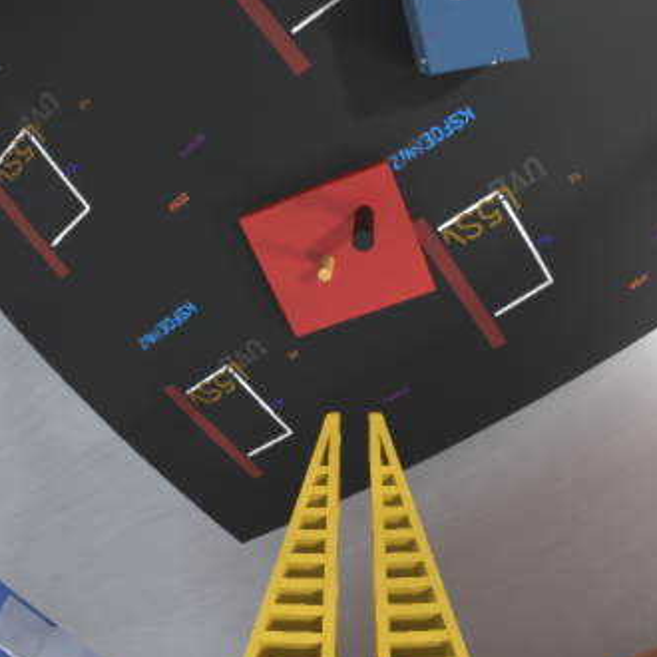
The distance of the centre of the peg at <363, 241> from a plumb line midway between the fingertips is 1.8cm.
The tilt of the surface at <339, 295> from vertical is 90°.
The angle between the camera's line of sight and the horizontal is 61°.
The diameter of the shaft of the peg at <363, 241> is 0.9cm.
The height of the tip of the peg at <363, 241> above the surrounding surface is 3.7cm.
